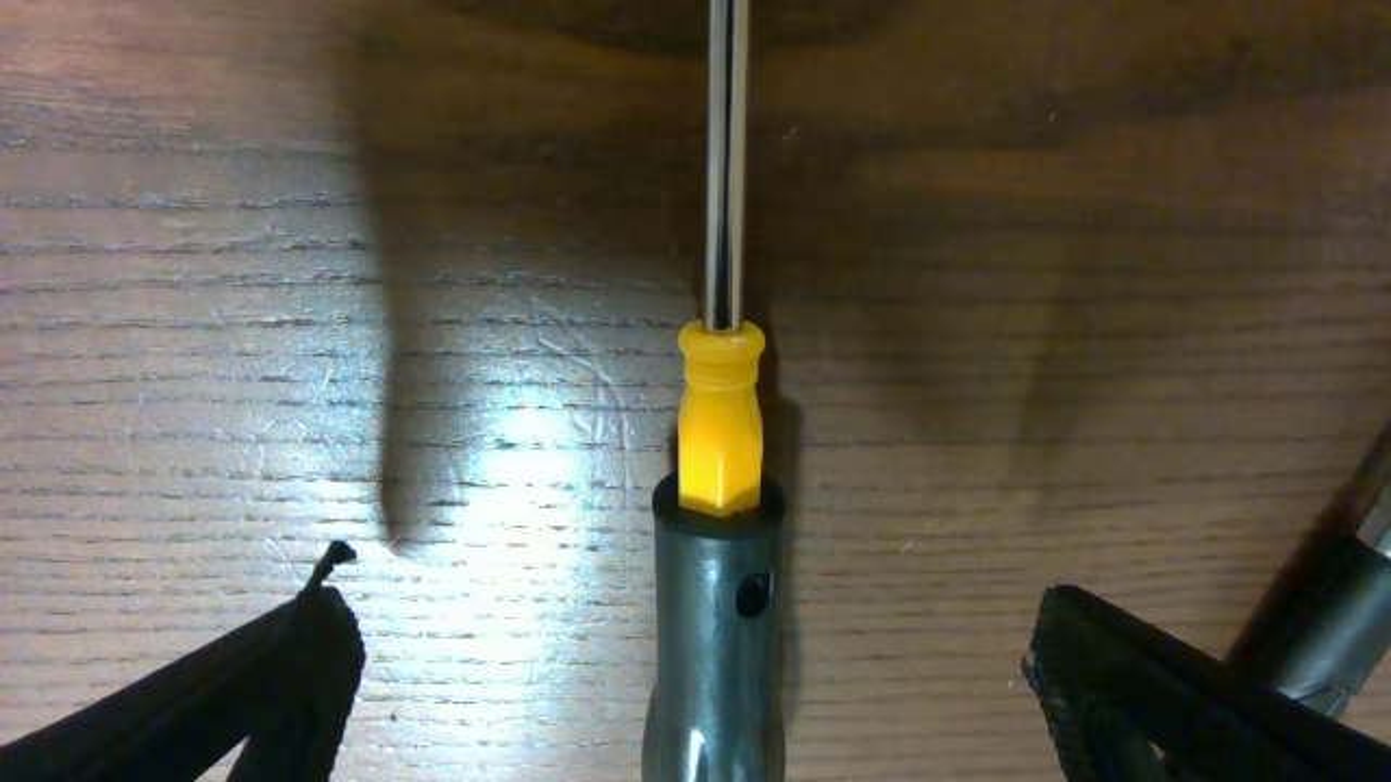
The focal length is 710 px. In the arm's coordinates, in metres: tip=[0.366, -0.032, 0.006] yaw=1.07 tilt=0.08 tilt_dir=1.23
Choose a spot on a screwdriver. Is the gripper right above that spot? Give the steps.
Screwdriver: pixel (711, 737)
Spot straight below the gripper: (687, 644)
Error right in the picture ≈ 0.004 m
Error up in the picture ≈ -0.017 m
Picture right, in the arm's axes = (cos(yaw), sin(yaw)) = (cos(1.07), sin(1.07)) = (0.480, 0.877)
Picture up, in the arm's axes = (-sin(yaw), cos(yaw)) = (-0.877, 0.480)
Move = error right * picture right + error up * picture up = 0.004 * (0.480, 0.877) + (-0.017) * (-0.877, 0.480) = (0.017, -0.005) m
Target = tip + move = (0.366, -0.032) + (0.017, -0.005) = (0.383, -0.037) m
Distance to move = sqrt(0.017^2 + (-0.005)^2) = 0.018 m
Lined up (within 0.02 m)? 0.018 < 0.02, so yes
